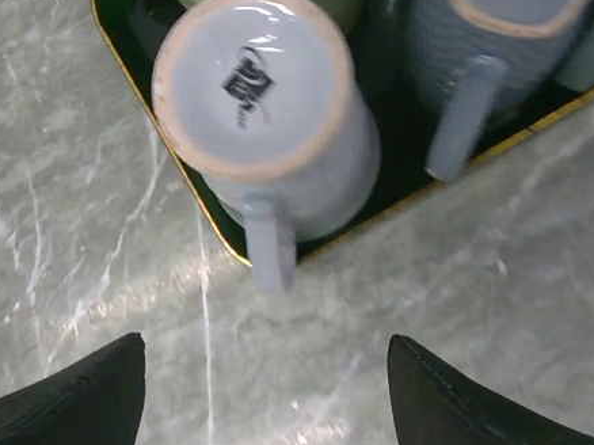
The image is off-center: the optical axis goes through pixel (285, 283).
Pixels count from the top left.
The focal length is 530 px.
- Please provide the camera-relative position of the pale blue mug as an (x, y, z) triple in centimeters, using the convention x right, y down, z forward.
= (-0.6, -5.8, 18.0)
